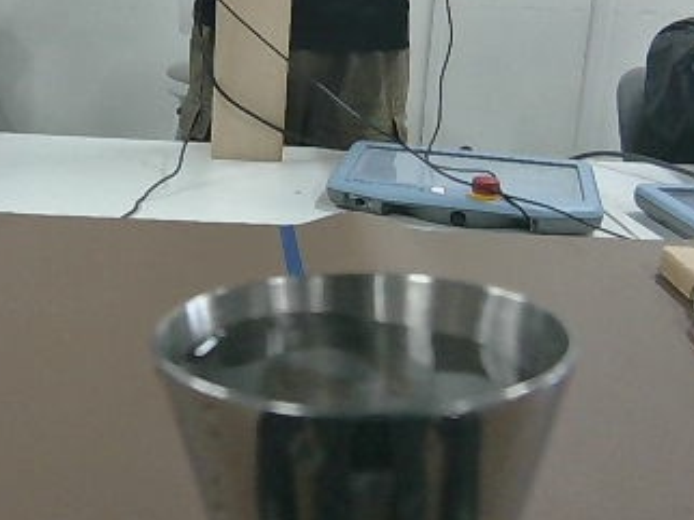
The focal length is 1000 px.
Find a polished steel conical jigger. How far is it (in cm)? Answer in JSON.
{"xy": [408, 469], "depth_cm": 19.3}
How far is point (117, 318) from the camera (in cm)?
52.7
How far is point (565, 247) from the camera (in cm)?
68.6
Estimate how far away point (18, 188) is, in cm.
111.1
